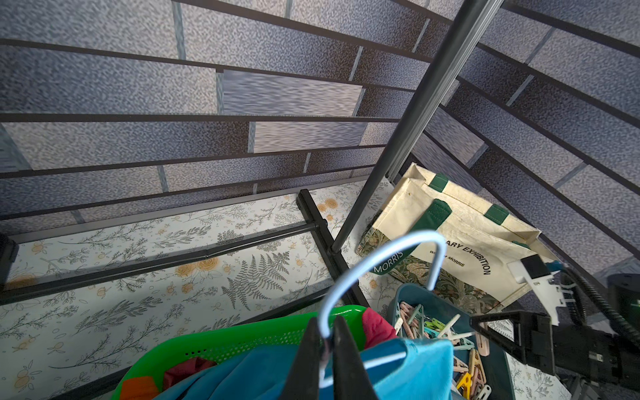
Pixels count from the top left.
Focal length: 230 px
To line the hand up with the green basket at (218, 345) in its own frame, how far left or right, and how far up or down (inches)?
Left: 5.7 inches, down: 8.7 inches.
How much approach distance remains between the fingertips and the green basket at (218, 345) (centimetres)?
13.0 centimetres.
